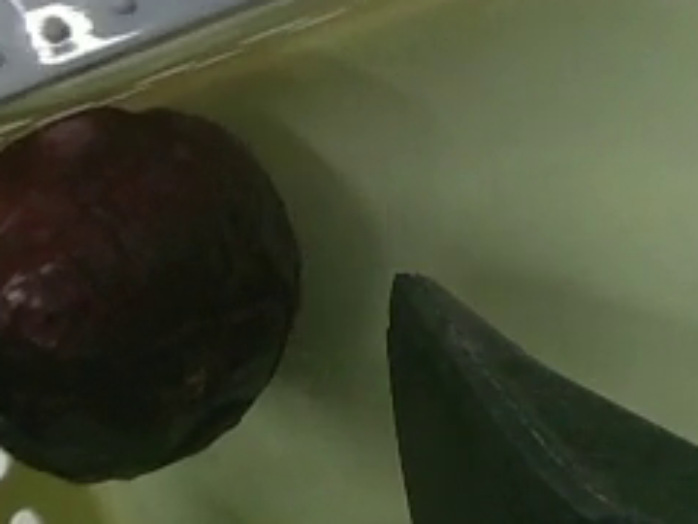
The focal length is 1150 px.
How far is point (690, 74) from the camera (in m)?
0.146
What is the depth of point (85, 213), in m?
0.120
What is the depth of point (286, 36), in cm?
16.3
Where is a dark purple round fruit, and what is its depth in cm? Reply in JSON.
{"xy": [117, 289], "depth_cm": 11.8}
